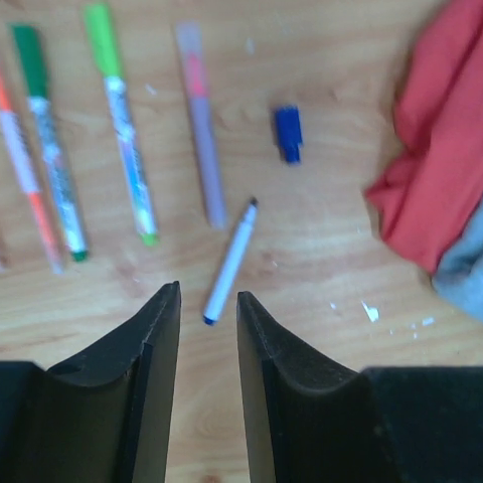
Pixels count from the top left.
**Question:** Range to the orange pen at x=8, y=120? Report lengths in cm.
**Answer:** 23.2

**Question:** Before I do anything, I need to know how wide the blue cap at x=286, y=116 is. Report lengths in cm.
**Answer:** 1.4

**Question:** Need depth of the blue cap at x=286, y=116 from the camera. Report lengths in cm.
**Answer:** 23.2

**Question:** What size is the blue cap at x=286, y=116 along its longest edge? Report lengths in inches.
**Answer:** 1.3

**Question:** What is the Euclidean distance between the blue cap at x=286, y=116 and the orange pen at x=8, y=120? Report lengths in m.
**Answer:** 0.165

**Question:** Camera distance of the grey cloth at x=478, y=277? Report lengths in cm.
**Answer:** 23.3

